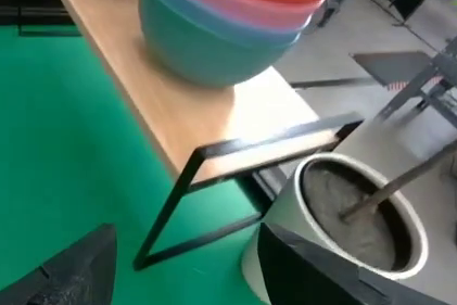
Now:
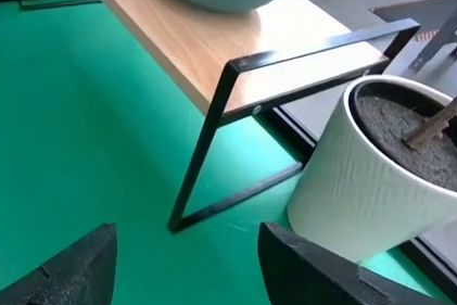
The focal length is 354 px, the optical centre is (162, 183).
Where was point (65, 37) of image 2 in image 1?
[59, 67]
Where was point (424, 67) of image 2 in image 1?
[392, 116]
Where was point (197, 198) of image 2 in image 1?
[164, 237]
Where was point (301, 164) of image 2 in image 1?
[260, 214]
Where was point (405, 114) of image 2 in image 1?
[347, 189]
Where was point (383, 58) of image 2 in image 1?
[334, 139]
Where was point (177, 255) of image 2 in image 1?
[139, 291]
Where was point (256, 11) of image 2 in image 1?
[233, 88]
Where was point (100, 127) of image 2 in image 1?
[83, 161]
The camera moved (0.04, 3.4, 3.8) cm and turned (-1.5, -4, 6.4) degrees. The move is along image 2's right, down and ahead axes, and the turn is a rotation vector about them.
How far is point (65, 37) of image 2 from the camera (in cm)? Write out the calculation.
Match in image 1: (59, 67)
Lens distortion: small
Without the rotation = (59, 67) rotated by (1.5, 4, -6.4) degrees = (72, 70)
Shift in y = 70 − 37 = 33 px
Pixels from centre = 70 − 183 = -113 px
Depth = (focal length × move down − pixels from centre × move ahead) / shift = (354 × 3.4 − (-113) × 3.8) / 33 = (1203.6 − (-429.4)) / 33 = 1633 / 33 = 49.5 cm
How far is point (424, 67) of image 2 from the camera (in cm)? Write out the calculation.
Match in image 1: (392, 116)
Lens distortion: too large to triangulate
Depth ≈ 241.9 cm
